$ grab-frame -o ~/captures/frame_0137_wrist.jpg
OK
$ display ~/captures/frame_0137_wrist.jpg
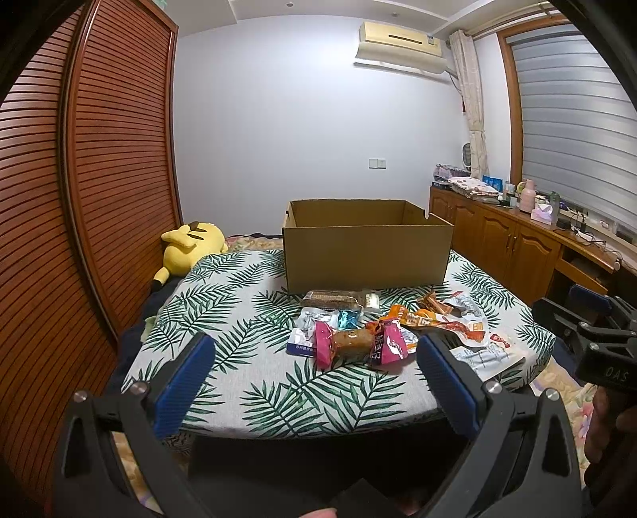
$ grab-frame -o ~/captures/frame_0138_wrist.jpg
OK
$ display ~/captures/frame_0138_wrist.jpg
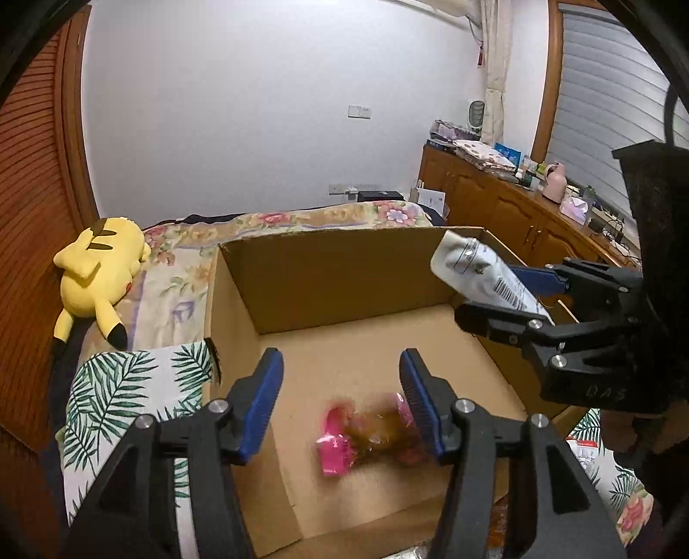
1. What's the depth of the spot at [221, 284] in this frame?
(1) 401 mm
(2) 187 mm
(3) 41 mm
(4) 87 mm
(2) 187 mm
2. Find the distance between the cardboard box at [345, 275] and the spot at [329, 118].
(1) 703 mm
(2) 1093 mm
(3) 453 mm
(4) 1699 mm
(4) 1699 mm
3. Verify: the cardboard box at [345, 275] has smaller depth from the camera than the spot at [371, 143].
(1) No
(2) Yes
(2) Yes
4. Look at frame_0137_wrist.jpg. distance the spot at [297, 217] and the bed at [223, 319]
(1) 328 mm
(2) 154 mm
(1) 328 mm
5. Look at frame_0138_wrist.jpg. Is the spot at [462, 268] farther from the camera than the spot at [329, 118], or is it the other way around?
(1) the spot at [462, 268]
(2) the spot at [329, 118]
(2) the spot at [329, 118]
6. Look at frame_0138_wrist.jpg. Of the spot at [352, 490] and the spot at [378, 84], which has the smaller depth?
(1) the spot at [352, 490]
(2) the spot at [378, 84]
(1) the spot at [352, 490]
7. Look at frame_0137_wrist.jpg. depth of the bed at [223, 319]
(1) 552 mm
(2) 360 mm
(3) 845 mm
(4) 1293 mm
(2) 360 mm
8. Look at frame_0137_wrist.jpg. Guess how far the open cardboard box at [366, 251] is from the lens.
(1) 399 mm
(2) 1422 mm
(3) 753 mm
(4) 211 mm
(1) 399 mm
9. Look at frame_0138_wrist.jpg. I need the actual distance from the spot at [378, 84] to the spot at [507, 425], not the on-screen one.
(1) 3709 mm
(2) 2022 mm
(2) 2022 mm
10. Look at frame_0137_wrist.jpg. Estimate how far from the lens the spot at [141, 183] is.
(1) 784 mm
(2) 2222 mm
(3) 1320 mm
(1) 784 mm
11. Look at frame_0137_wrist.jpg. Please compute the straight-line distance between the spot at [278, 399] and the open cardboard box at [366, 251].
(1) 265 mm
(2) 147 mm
(1) 265 mm
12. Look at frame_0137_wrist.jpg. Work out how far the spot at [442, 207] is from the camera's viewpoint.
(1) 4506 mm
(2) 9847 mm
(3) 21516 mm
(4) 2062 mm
(4) 2062 mm
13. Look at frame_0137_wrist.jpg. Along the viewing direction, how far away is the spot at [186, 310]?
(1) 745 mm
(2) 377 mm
(2) 377 mm
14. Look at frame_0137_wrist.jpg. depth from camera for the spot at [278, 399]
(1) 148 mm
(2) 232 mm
(2) 232 mm
